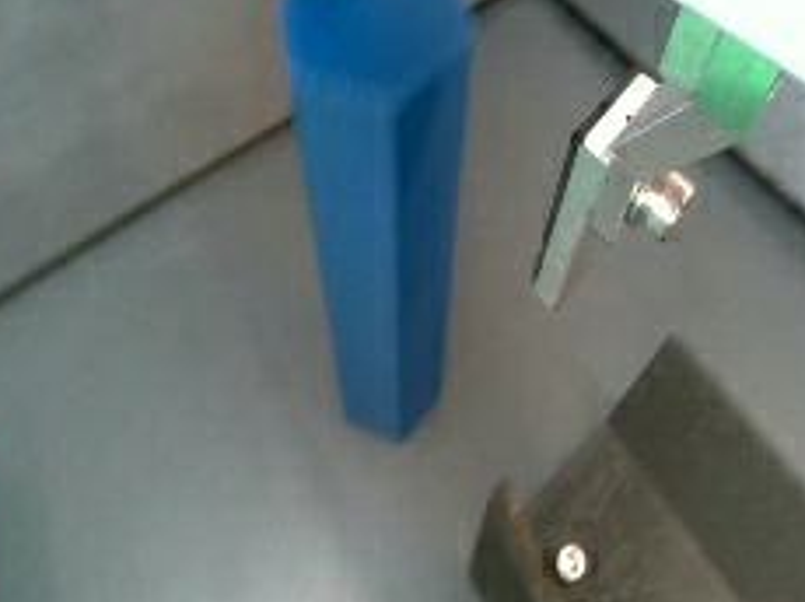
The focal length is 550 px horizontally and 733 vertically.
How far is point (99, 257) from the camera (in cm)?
28.9
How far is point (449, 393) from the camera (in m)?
0.250
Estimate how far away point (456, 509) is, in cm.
22.7
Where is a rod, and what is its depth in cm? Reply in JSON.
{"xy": [379, 187], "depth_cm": 13.7}
